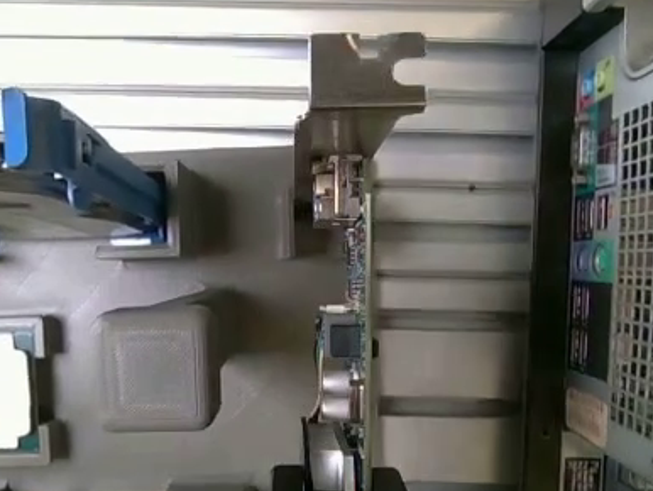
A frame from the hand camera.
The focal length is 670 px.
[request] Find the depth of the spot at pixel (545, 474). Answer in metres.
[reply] 0.287 metres
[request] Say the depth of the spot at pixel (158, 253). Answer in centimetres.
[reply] 25.5 centimetres
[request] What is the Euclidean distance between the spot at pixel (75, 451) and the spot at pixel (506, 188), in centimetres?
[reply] 22.8 centimetres
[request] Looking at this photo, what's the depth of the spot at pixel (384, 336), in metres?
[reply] 0.305 metres
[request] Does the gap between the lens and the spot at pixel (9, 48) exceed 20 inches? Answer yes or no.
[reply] no
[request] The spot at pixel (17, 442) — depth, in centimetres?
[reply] 27.4 centimetres
